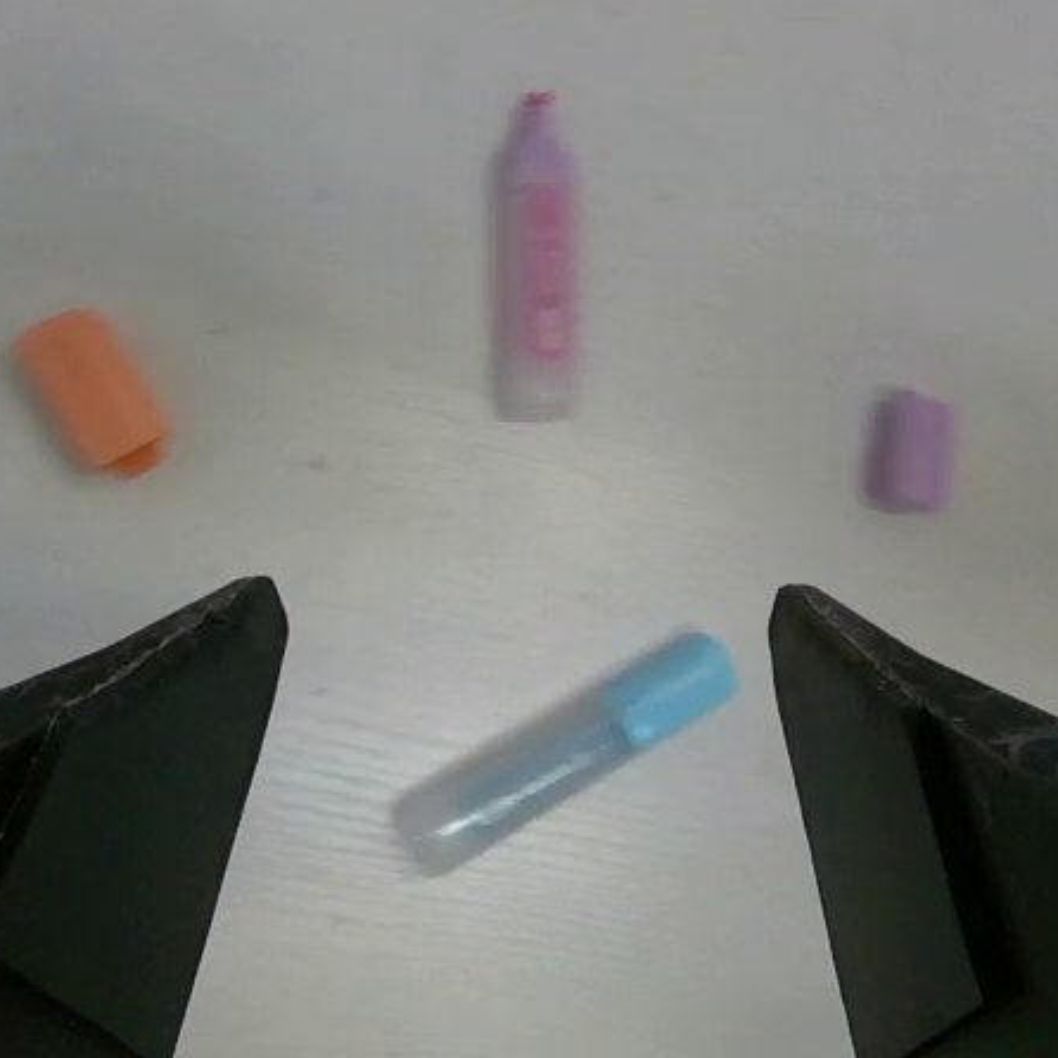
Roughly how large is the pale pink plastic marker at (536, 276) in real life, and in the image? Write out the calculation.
Actual span ≈ 10.3 cm
Endpoints: (536, 91), (536, 421)
Span in pixels = 421 - 91 = 330 px
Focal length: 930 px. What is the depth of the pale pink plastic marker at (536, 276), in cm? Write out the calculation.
Distance from the camera = focal length × actual span / span in pixels = 930 × 10.3 / 330 = 29.0 cm
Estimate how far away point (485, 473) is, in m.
0.29
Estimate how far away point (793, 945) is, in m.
0.33
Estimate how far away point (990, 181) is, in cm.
35.1
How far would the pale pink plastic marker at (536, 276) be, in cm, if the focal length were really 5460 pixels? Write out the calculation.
Distance from the camera = focal length × actual span / span in pixels = 5460 × 10.3 / 330 = 170.4 cm
